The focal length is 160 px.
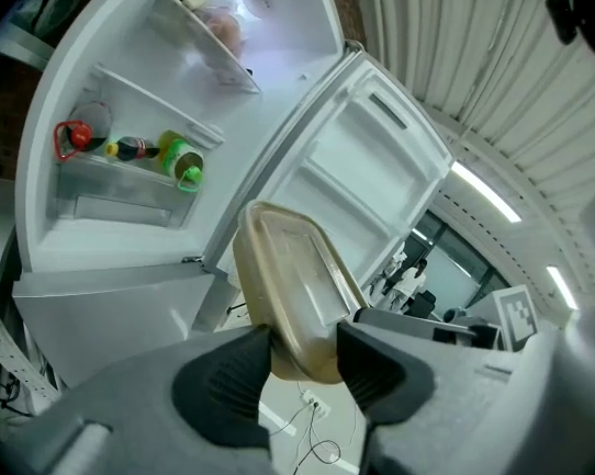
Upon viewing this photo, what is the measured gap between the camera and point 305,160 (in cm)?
37.6

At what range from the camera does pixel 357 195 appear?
41.5 cm

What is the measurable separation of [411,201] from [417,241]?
3761 mm

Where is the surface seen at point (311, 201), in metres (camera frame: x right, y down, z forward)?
(0.036, -0.097, 0.436)

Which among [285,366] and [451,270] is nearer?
[285,366]

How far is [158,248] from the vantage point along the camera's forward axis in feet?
1.192

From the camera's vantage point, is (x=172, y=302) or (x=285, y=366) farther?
(x=172, y=302)

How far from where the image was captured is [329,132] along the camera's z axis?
38.3 centimetres

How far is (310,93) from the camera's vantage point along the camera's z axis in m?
0.373

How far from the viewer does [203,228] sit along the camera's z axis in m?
0.482

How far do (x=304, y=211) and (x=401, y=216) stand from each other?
30.3cm

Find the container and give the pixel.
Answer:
(289, 286)

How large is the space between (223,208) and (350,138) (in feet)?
1.307

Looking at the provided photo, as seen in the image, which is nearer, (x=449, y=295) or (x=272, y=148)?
(x=272, y=148)

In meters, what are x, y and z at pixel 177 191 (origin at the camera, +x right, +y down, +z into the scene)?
(-0.344, -0.135, 0.415)

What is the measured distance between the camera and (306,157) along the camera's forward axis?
0.374 m

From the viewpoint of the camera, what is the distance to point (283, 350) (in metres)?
0.104

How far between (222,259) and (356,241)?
15.56 inches
